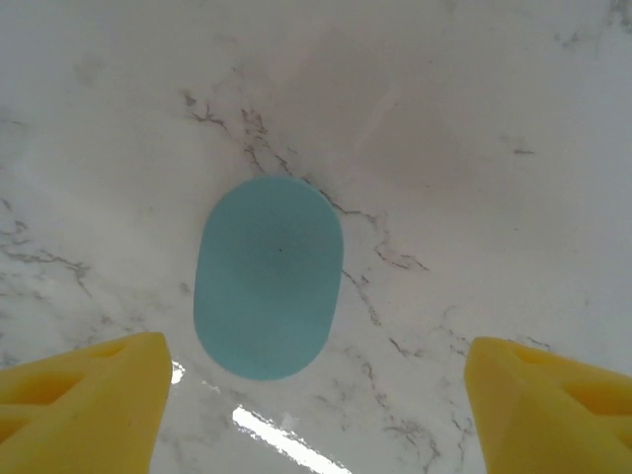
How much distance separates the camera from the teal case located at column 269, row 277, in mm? 106 millimetres
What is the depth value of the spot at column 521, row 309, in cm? 13.6 centimetres
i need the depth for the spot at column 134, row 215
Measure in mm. 128 millimetres
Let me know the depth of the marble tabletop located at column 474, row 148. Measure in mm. 127 millimetres
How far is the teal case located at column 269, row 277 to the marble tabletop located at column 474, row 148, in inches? 3.1 inches
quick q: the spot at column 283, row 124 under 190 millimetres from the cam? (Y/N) Y
